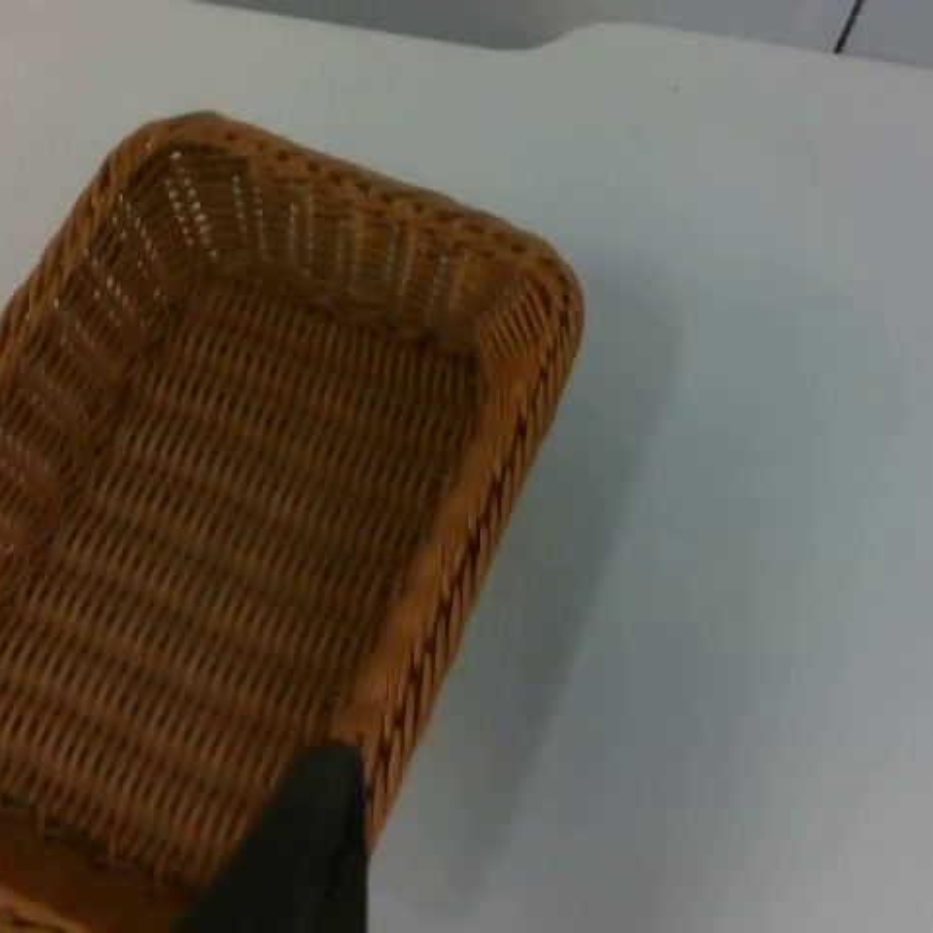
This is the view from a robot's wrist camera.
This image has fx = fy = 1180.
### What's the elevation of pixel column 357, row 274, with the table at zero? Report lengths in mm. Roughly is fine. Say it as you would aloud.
thirty millimetres

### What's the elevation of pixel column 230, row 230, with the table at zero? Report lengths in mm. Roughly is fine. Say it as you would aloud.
thirty-one millimetres

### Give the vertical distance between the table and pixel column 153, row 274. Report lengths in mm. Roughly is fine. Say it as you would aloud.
thirty millimetres

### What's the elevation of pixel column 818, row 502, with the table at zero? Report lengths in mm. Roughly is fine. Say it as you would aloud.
zero millimetres

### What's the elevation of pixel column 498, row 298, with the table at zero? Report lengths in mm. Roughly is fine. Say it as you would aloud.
forty-five millimetres

